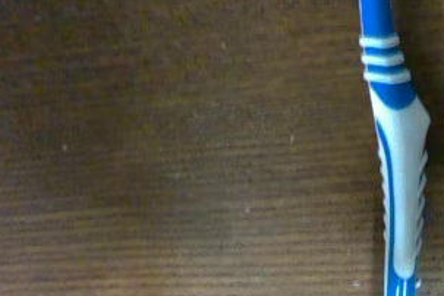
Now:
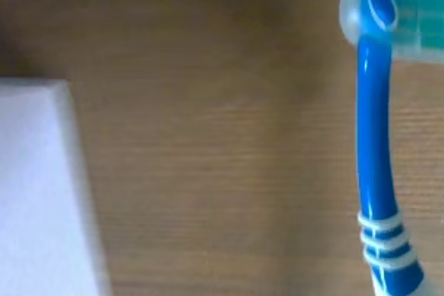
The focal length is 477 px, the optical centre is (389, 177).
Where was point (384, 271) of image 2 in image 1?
moved
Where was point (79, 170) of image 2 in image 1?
out of view
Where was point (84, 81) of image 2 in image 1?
out of view
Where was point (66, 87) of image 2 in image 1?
out of view
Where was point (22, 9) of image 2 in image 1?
out of view
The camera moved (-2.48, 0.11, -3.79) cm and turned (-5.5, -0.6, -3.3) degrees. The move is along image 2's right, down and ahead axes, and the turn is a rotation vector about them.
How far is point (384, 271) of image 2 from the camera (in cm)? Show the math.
Match in image 1: it moved, so can't triangulate
Estimated depth ≈ 8.0 cm
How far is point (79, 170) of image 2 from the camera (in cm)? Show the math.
Match in image 1: out of view, so can't triangulate
Estimated depth ≈ 16.8 cm
